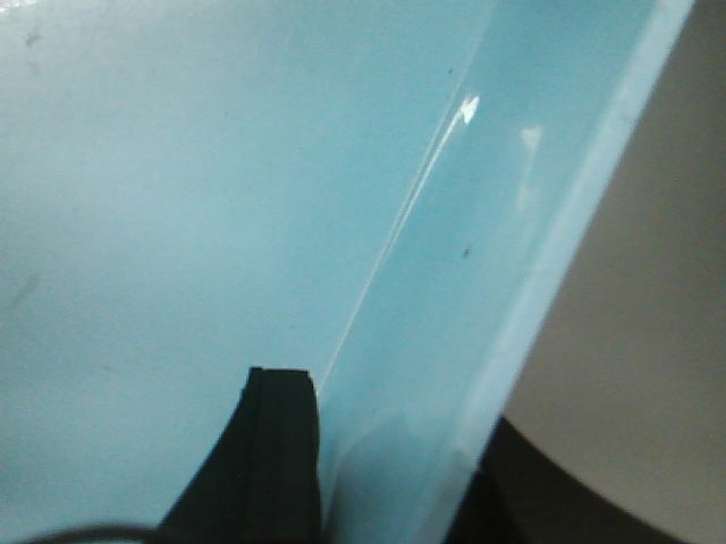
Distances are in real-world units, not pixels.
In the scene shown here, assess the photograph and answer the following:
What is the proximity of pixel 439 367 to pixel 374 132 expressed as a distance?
103 millimetres

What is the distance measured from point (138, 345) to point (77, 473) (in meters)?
0.043

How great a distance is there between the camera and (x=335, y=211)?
18.6cm

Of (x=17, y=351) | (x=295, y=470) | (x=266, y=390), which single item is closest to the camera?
(x=295, y=470)

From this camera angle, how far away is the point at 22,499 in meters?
0.170

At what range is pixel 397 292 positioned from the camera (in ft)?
0.495

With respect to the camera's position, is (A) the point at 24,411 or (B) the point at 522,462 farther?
(A) the point at 24,411

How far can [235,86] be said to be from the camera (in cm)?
18.1

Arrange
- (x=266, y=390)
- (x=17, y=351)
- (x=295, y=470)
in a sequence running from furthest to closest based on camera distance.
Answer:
1. (x=17, y=351)
2. (x=266, y=390)
3. (x=295, y=470)

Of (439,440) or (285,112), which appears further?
(285,112)

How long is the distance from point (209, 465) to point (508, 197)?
0.071 meters

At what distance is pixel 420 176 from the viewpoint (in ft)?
0.556

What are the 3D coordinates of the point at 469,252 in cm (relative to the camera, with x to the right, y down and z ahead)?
(2.2, 0.0, 11.8)

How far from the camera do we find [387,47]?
0.596 ft

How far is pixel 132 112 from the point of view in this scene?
0.584ft

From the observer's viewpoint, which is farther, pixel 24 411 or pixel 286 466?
pixel 24 411

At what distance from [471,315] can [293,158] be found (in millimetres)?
101

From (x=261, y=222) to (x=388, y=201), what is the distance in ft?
0.141

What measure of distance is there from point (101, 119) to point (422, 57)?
10.3cm

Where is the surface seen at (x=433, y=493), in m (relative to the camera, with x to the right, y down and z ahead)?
(0.010, 0.035, 0.081)

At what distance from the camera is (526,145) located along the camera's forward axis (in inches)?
4.56

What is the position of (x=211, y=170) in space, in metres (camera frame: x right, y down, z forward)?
(-0.049, -0.027, 0.182)

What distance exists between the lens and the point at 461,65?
170mm
